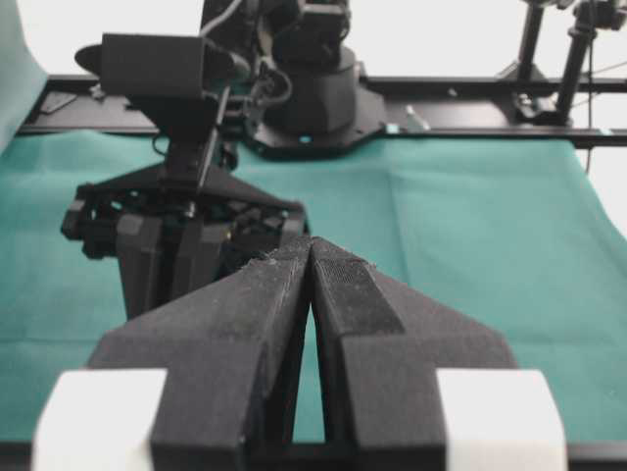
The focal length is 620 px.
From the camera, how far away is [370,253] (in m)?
0.535

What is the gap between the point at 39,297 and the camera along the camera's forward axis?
0.491 metres

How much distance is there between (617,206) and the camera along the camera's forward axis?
2.026ft

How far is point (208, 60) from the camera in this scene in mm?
300

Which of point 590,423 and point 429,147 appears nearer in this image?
point 590,423

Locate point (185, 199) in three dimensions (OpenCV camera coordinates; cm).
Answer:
(-6.0, -1.6, 32.2)

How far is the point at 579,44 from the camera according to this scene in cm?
71.0

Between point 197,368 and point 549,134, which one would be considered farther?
point 549,134

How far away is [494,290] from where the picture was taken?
1.657 ft

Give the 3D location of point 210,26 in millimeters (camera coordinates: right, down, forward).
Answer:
(-58, -128, 392)

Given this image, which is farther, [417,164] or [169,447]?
[417,164]

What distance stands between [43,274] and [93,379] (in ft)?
1.636

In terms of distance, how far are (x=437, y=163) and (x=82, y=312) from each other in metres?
0.379

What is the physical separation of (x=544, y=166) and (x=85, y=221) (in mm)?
492

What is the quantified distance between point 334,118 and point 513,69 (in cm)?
28.9

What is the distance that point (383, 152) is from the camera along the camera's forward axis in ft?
2.184

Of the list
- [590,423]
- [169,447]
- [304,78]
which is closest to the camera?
[169,447]

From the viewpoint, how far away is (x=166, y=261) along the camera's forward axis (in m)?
0.313

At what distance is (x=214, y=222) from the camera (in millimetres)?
325

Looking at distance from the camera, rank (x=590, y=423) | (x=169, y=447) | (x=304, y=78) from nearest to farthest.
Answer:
(x=169, y=447)
(x=590, y=423)
(x=304, y=78)

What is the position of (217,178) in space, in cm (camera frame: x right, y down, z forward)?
(-4.5, -2.8, 33.0)

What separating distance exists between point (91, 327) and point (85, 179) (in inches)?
8.01

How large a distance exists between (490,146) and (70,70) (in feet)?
1.885
